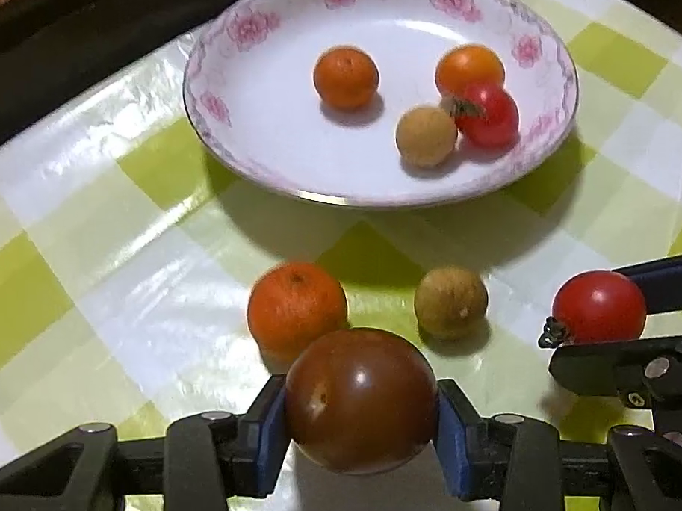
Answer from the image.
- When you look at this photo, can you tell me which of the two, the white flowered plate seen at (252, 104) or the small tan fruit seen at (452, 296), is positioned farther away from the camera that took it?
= white flowered plate
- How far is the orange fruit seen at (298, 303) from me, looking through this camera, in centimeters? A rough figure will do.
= 18
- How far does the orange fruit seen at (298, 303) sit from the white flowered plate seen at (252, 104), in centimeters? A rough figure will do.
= 12
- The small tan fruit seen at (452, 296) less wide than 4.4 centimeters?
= yes
